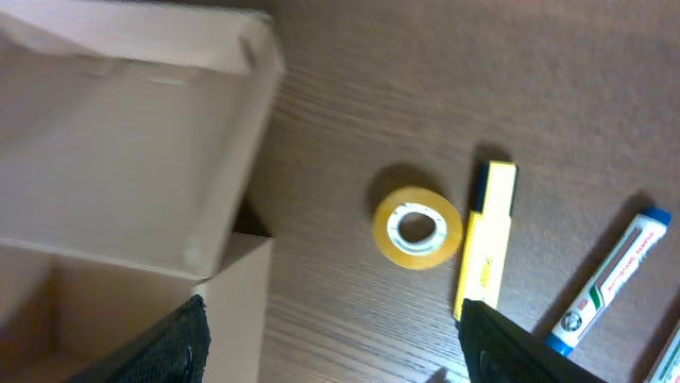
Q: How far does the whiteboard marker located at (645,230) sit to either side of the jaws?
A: I'd say 18.8 centimetres to the right.
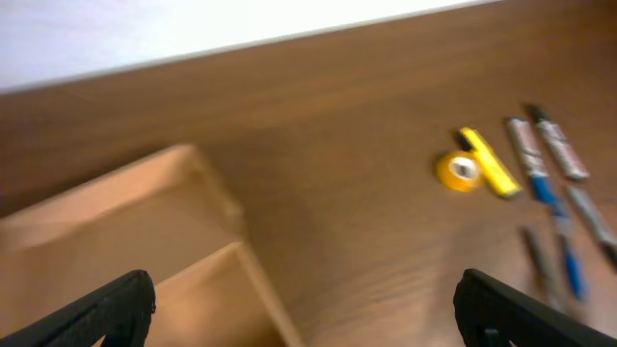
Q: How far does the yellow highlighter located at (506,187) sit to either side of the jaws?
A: I'd say 27.8 centimetres to the right.
